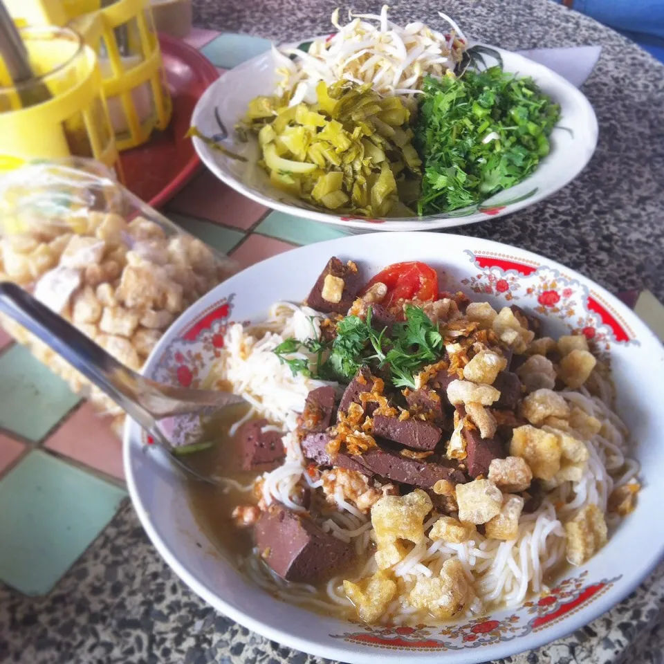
In this image, which is closer: the plate of vegetables seen at [395, 128] or the cilantro garnish seen at [369, 349]? Answer in JSON.
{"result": "cilantro garnish"}
Give me the longest visible dimension of the white ceramic plate seen at [507, 201]. Measure in meters. Answer in JSON.
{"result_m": 0.201}
which is larger the plate of vegetables seen at [395, 128] or the cilantro garnish seen at [369, 349]
Answer in JSON.
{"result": "plate of vegetables"}
How far is the cooked blood cube seen at [407, 469] from me, looking through this camera in meters? Answer in JSON.
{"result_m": 0.328}
Figure out whether the white paper napkin seen at [567, 61] or the white ceramic plate seen at [507, 201] is nearer the camera. Answer in JSON.
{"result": "white ceramic plate"}
